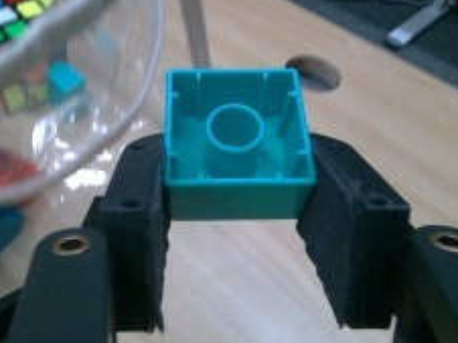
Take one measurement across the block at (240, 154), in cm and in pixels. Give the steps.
Physical size ≈ 3.4 cm
Edges: (240, 70), (240, 218)
Size in the image = 218 - 70 = 148 px
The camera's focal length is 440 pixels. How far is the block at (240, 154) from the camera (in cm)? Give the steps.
Depth = focal length × physical size / size in the image = 440 × 3.4 / 148 = 10.1 cm
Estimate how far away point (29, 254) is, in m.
0.246
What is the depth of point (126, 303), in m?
0.075
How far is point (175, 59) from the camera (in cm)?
37.8
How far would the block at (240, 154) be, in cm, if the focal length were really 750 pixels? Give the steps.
Depth = focal length × physical size / size in the image = 750 × 3.4 / 148 = 17.2 cm
